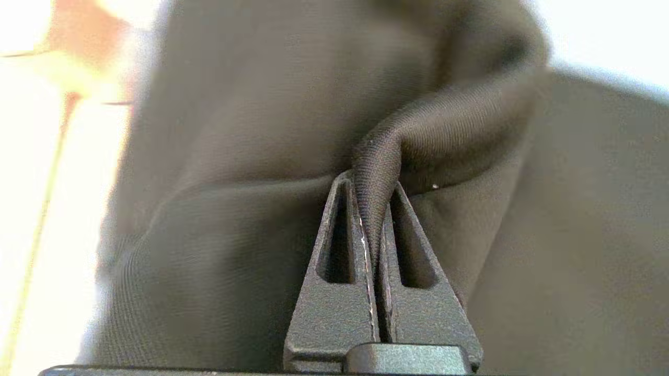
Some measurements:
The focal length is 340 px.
1. Could you estimate how far the spot at [455, 172] is from the camera? Give it in centimetres.
The distance from the camera to the spot at [455, 172] comes out to 16.8 cm.
2. Could you estimate how far the spot at [451, 175] is from the camera? Give it in centimetres.
The distance from the camera to the spot at [451, 175] comes out to 16.9 cm.
3. Compute the norm of the vector from the spot at [451, 175] to the spot at [455, 172]. Give it in centimetres.
As the crow flies, the spot at [451, 175] to the spot at [455, 172] is 0.3 cm.
